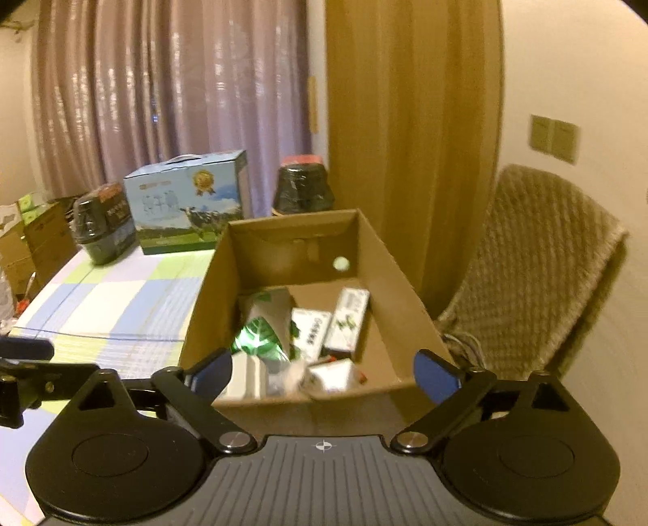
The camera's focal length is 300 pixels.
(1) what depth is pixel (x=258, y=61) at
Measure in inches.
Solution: Around 46.9 in.
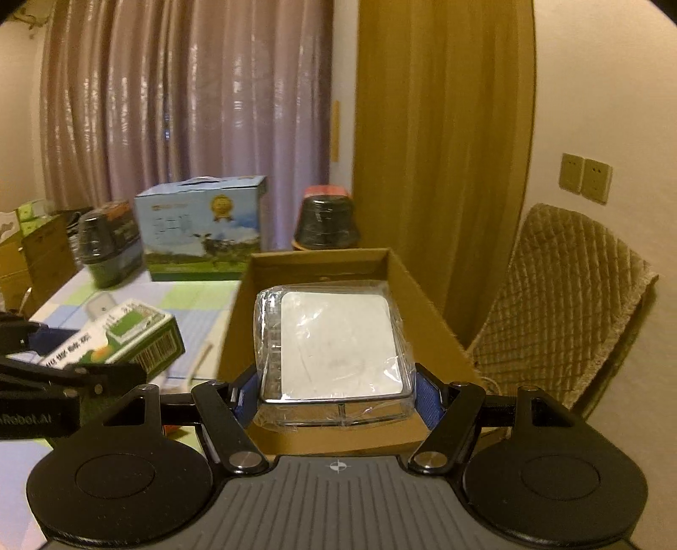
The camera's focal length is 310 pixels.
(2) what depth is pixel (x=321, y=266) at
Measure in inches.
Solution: Around 18.5 in.
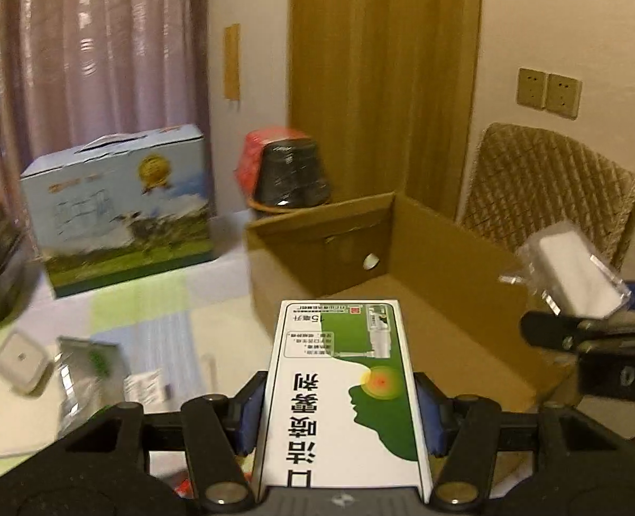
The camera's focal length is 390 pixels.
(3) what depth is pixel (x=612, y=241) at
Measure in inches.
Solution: Around 23.1 in.
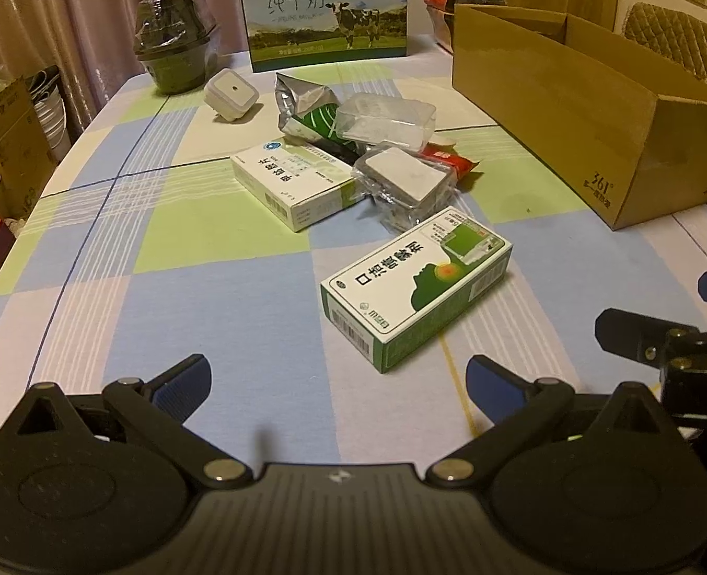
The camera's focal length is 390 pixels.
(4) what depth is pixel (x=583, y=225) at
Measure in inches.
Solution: Around 11.6 in.
